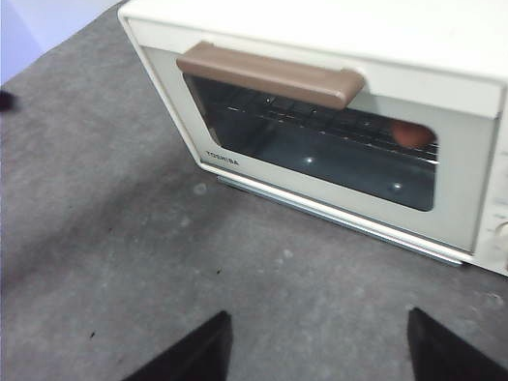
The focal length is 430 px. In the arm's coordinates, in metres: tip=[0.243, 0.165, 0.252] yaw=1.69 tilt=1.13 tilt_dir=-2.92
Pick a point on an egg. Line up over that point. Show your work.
Egg: pixel (413, 134)
Where the gripper would land: below the image
Error right in the image ≈ 0.053 m
Error up in the image ≈ 0.205 m
Image right, in the arm's axes = (cos(yaw), sin(yaw)) = (cos(1.69), sin(1.69)) = (-0.119, 0.993)
Image up, in the arm's axes = (-sin(yaw), cos(yaw)) = (-0.993, -0.119)
Move = error right × image right + error up × image up = 0.053 × (-0.119, 0.993) + 0.205 × (-0.993, -0.119) = (-0.210, 0.028) m
Target = tip + move = (0.243, 0.165) + (-0.210, 0.028) = (0.033, 0.193) m
Distance to move = √((-0.210)² + 0.028²) = 0.212 m
Lined up to begin with (within 0.02 m)? 0.212 ≥ 0.02, so no
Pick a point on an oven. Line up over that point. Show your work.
Oven: pixel (387, 114)
Where the gripper would land: below the image
Error right in the image ≈ 0.033 m
Error up in the image ≈ 0.176 m
Image right, in the arm's axes = (cos(yaw), sin(yaw)) = (cos(1.69), sin(1.69)) = (-0.119, 0.993)
Image up, in the arm's axes = (-sin(yaw), cos(yaw)) = (-0.993, -0.119)
Move = error right × image right + error up × image up = 0.033 × (-0.119, 0.993) + 0.176 × (-0.993, -0.119) = (-0.179, 0.012) m
Target = tip + move = (0.243, 0.165) + (-0.179, 0.012) = (0.064, 0.177) m
Distance to move = √((-0.179)² + 0.012²) = 0.179 m
Lined up to begin with (within 0.02 m)? 0.179 ≥ 0.02, so no
